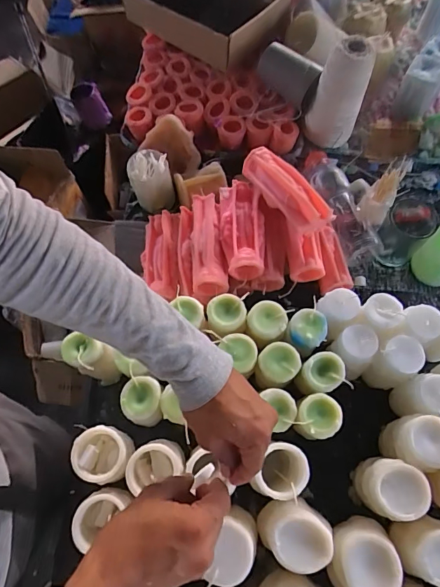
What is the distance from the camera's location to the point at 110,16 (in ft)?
4.09

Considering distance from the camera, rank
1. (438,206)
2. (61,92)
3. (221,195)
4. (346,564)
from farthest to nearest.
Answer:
(61,92) > (438,206) > (221,195) > (346,564)

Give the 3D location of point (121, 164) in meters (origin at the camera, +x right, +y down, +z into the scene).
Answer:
(-0.295, -0.387, 1.207)

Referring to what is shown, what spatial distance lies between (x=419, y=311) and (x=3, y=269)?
0.48 metres

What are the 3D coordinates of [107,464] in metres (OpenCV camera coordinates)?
(-0.131, 0.199, 0.471)

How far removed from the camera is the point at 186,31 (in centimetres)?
72.2

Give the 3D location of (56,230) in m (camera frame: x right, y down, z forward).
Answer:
(-0.141, -0.054, 0.346)

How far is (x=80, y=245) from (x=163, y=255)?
0.28m

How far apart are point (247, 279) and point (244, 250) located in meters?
0.05

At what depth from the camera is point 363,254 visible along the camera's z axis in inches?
25.50

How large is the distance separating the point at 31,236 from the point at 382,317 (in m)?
0.42

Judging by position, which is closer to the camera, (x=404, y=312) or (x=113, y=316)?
(x=113, y=316)

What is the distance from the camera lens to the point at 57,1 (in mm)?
1443

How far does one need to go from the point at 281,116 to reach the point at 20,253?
57.2cm

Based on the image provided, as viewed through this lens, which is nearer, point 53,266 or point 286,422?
point 53,266

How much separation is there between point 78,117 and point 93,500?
3.572 ft

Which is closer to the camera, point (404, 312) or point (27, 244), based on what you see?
point (27, 244)

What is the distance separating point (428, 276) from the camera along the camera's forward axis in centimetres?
64.3

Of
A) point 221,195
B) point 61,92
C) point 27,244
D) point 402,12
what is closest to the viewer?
point 27,244

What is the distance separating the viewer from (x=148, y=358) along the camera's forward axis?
0.37 metres

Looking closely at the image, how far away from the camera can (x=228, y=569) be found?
418mm

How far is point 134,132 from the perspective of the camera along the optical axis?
2.435ft

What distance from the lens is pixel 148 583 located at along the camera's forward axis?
320 mm
